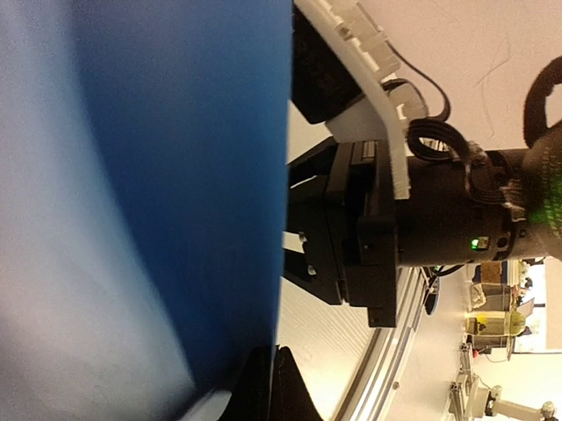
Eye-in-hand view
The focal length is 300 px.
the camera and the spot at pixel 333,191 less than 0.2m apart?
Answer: yes
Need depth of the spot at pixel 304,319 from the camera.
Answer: 0.234m
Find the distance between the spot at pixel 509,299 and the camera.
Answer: 0.792m
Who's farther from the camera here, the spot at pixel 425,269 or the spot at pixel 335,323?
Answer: the spot at pixel 425,269
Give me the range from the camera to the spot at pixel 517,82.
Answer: 0.379m
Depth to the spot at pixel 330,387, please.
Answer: 0.251m
